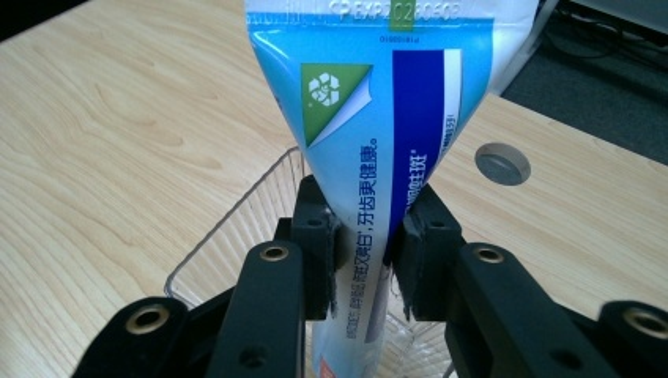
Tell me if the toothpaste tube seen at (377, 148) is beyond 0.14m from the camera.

no

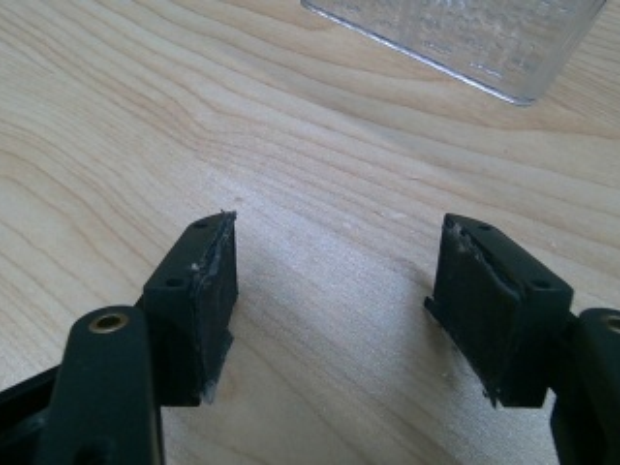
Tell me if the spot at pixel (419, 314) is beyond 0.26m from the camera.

no

